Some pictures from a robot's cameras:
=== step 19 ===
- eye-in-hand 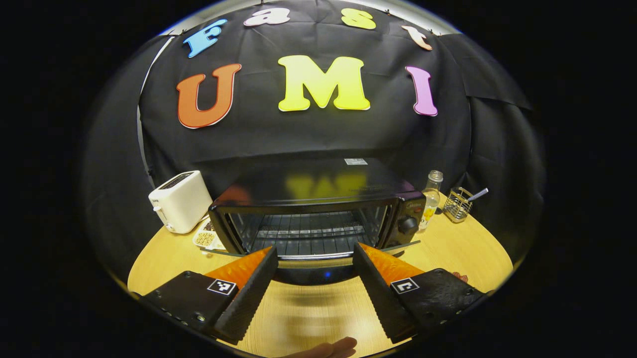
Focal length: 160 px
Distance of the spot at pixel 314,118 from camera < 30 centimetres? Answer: no
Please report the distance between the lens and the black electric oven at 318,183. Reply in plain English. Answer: The range from the camera to the black electric oven at 318,183 is 23.3 centimetres.
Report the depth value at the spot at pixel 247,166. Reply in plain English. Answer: The distance between the lens and the spot at pixel 247,166 is 52.7 centimetres.
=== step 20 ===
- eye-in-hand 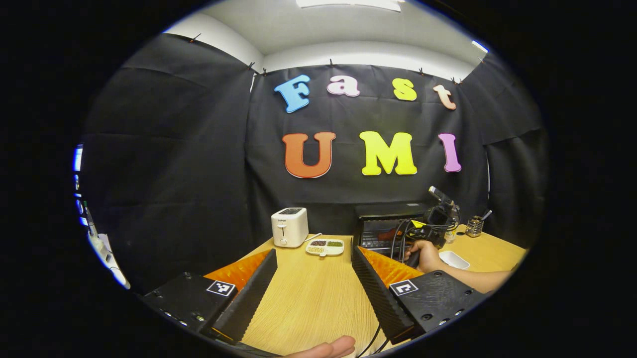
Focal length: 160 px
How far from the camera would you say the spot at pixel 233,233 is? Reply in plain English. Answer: In camera coordinates, the spot at pixel 233,233 has a depth of 73.5 centimetres.
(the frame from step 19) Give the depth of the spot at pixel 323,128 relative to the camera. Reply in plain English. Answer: The spot at pixel 323,128 is at a depth of 50.7 centimetres.
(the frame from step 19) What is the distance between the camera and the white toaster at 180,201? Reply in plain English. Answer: Judging by eye, the white toaster at 180,201 is 31.6 centimetres from the camera.
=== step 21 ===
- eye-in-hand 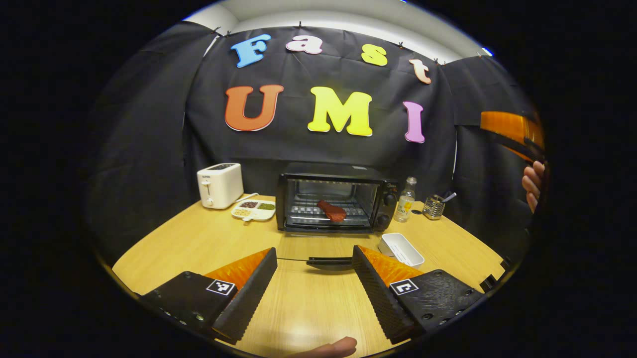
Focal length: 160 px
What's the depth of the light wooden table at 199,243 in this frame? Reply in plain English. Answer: The light wooden table at 199,243 is at a depth of 30.6 centimetres.
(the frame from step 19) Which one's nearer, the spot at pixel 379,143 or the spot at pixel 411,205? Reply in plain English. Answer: Depth-wise, of the spot at pixel 379,143 and the spot at pixel 411,205, the nearer is the spot at pixel 411,205.
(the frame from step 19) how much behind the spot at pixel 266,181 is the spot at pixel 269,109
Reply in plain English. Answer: How much farther the spot at pixel 269,109 is than the spot at pixel 266,181 from the camera: 21.0 centimetres.
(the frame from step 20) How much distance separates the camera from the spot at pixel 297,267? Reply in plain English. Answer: Measured from the camera, the spot at pixel 297,267 is 43.5 centimetres away.
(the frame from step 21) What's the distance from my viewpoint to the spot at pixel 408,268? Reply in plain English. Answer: Looking through the camera, the spot at pixel 408,268 is about 8.6 centimetres away.
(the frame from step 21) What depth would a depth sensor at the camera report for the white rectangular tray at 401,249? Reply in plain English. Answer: The range from the camera to the white rectangular tray at 401,249 is 33.3 centimetres.
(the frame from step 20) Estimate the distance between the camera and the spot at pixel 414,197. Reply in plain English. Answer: Judging by eye, the spot at pixel 414,197 is 76.5 centimetres from the camera.
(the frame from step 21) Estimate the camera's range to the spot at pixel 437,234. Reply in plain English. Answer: The spot at pixel 437,234 is at a depth of 39.6 centimetres.
